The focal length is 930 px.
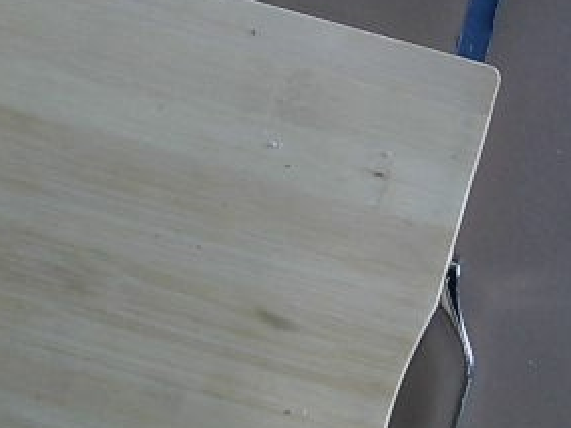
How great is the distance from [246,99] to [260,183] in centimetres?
2.8

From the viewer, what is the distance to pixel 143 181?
1.031ft

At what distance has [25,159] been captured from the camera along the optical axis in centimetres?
31.8

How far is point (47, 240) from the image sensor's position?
1.043 ft

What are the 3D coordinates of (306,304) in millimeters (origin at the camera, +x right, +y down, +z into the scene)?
(7, 30, 310)

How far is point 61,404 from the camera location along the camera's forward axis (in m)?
0.319

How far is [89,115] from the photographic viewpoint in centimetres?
31.6

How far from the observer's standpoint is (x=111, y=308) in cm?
31.6

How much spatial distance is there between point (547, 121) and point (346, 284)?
88 mm

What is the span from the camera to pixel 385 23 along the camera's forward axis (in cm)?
31.4

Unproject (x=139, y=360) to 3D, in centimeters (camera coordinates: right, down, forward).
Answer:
(-4.8, 4.9, 31.6)

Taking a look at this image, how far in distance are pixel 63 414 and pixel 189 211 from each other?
0.081 metres

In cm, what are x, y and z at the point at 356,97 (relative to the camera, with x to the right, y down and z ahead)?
(2.4, -3.9, 30.7)

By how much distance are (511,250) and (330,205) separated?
0.210 feet

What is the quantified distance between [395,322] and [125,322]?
0.090 metres

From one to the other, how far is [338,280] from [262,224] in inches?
1.24

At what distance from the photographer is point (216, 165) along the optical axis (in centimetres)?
31.2

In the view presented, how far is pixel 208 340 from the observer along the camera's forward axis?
31.3 centimetres
